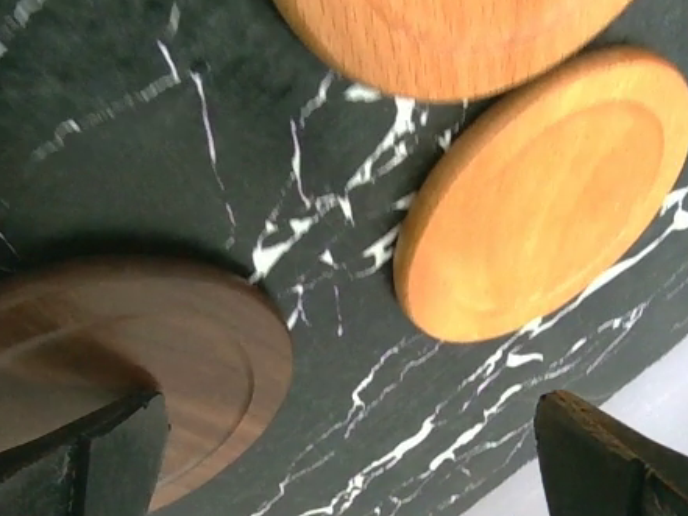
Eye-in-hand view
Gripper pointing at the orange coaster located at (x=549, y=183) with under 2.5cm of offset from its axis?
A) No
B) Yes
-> A
